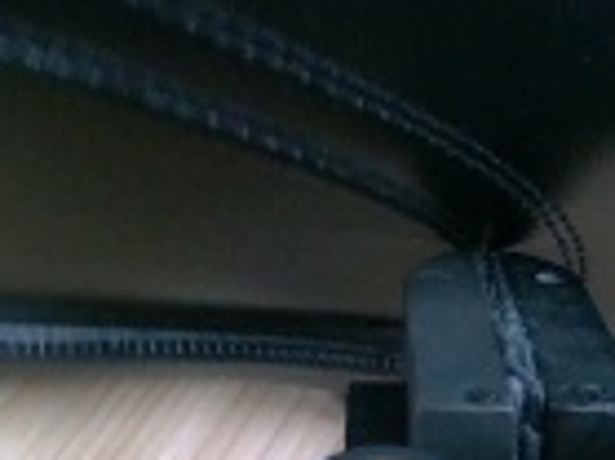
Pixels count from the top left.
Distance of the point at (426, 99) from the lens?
About 3.6 in
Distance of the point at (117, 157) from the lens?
About 4.4 in
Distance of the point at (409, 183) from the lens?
About 3.8 in
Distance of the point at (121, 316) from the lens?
About 5.3 in
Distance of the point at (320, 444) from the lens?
About 5.4 in
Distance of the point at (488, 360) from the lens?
About 3.3 in
